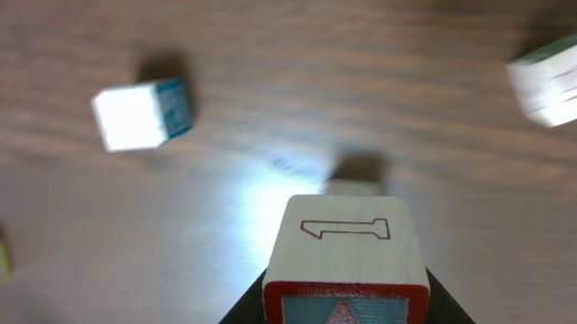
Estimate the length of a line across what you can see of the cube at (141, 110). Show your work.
Real size ≈ 3.1 cm
Endpoints: (137, 85), (147, 147)
Size in pixels = √((147 − 137)² + (147 − 85)²) = 63 px
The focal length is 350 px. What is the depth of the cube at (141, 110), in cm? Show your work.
Distance = focal length × real size / size in pixels = 350 × 3.1 / 63 = 17.2 cm
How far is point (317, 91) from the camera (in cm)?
19.1
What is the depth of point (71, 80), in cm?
20.4
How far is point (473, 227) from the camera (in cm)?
20.7
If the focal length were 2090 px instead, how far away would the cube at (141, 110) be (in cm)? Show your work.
Distance = focal length × real size / size in pixels = 2090 × 3.1 / 63 = 102.8 cm
